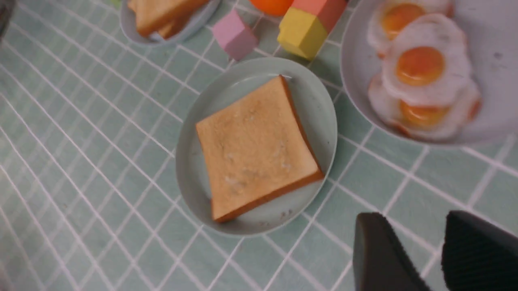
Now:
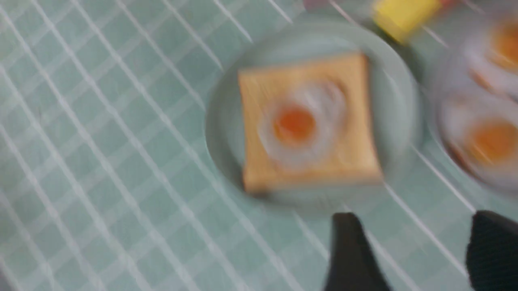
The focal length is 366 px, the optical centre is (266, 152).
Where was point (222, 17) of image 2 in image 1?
[181, 87]
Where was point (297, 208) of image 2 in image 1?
[262, 226]
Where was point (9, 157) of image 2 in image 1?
[46, 249]
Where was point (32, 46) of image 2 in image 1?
[57, 156]
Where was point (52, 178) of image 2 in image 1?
[76, 258]
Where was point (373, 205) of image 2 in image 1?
[327, 204]
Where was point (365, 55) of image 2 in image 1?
[285, 75]
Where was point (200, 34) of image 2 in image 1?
[167, 106]
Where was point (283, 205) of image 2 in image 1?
[250, 226]
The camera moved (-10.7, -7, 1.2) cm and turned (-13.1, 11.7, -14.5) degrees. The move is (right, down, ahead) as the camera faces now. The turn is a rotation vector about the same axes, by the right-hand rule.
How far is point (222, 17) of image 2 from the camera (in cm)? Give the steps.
Match in image 1: (181, 87)
Lens distortion: small
Corrected for the turn = (181, 87) rotated by (13.1, -11.7, 14.5) degrees = (121, -46)
Disparity in x = 121 − 222 = -101 px
Pixels from centre = 121 − 266 = -145 px
Depth = (focal length × move right − pixels from centre × move ahead) ÷ disparity = (366 × (-10.7) − (-145) × 1.2) ÷ (-101) = (-3916.2 − (-174)) ÷ (-101) = -3742.2 ÷ (-101) = 37.1 cm
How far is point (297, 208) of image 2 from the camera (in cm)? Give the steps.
Match in image 1: (262, 226)
Lens distortion: small
Corrected for the turn = (262, 226) rotated by (13.1, -11.7, 14.5) degrees = (179, 130)
Disparity in x = 179 − 297 = -118 px
Pixels from centre = 179 − 266 = -87 px
Depth = (focal length × move right − pixels from centre × move ahead) ÷ disparity = (366 × (-10.7) − (-87) × 1.2) ÷ (-118) = (-3916.2 − (-104.4)) ÷ (-118) = -3811.8 ÷ (-118) = 32.3 cm
